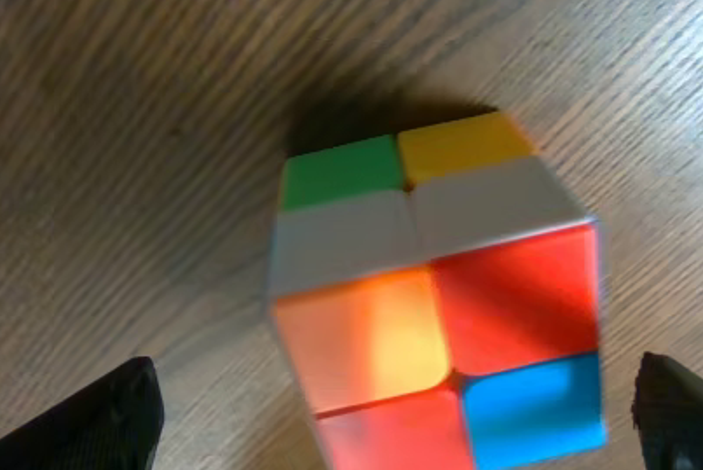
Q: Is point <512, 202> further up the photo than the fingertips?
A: yes
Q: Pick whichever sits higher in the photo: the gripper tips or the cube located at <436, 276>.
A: the cube located at <436, 276>
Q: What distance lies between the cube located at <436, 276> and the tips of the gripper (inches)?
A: 1.0
